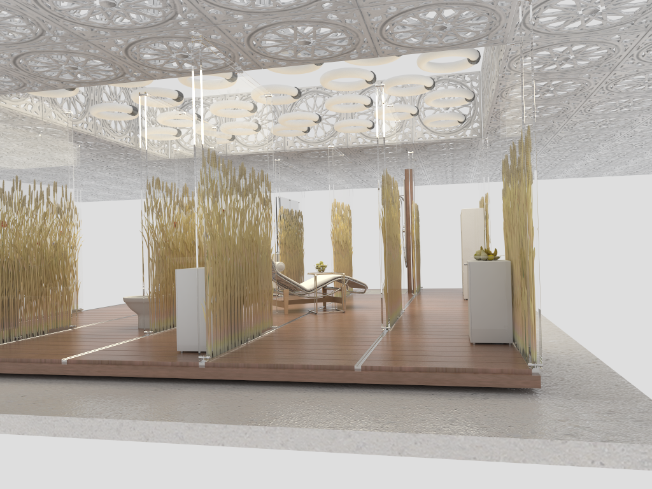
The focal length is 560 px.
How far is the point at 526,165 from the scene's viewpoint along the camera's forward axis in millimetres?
4132

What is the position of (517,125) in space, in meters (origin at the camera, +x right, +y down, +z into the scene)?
(1.43, -0.89, 4.23)

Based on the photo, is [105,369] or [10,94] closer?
[105,369]

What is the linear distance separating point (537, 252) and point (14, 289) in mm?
5064

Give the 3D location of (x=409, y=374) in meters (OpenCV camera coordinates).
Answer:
(0.60, 0.94, 4.06)

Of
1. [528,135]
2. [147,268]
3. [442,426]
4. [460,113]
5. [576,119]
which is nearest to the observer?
[442,426]

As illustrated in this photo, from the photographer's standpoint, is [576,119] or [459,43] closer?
[459,43]

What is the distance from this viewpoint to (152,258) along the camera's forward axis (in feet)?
20.0

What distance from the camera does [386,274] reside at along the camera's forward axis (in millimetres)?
5977

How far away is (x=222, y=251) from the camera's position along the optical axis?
4817 mm

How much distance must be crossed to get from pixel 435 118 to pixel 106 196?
12783 mm

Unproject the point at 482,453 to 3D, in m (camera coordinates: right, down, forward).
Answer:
(0.85, 1.13, 3.05)

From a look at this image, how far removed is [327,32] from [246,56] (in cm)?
97

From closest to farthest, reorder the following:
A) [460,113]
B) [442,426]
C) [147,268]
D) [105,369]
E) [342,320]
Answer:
[442,426], [105,369], [147,268], [342,320], [460,113]

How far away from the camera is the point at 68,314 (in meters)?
6.61

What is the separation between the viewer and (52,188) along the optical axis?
252 inches

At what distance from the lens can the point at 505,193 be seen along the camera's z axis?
5.35 meters

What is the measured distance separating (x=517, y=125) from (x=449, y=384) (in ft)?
6.43

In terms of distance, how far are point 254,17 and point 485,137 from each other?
20.8ft

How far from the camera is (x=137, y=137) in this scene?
10.4 m

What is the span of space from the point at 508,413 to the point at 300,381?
5.00 ft

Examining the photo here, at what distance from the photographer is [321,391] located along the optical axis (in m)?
4.10

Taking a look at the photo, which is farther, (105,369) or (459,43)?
(459,43)
